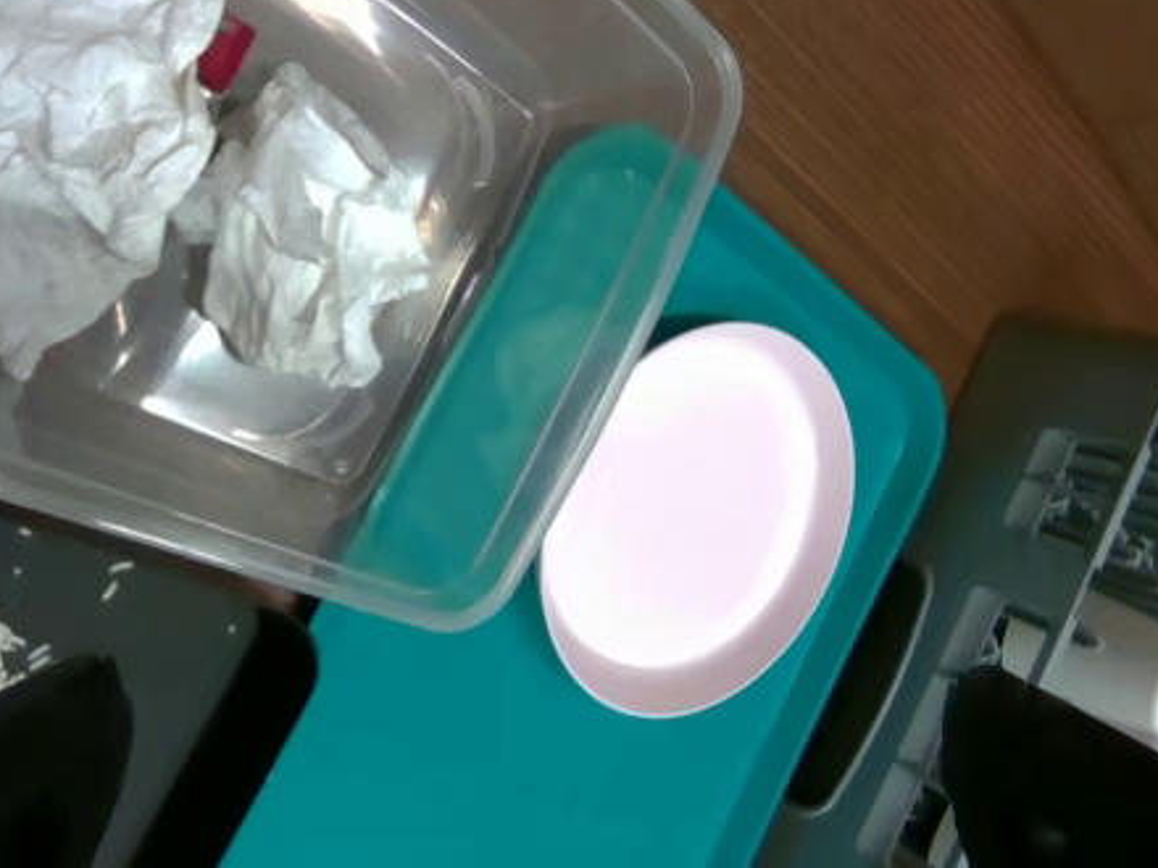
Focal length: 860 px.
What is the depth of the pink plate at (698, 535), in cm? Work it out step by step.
Real span ~ 19.0 cm
Edges: (611, 703), (801, 345)
Span in the image = sqrt((801 - 611)**2 + (703 - 345)**2) = 405 px
Distance from the camera = focal length * real span / span in the image = 860 * 19.0 / 405 = 40.3 cm
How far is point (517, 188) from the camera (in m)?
0.33
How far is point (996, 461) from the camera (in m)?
0.48
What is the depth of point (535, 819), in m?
0.40
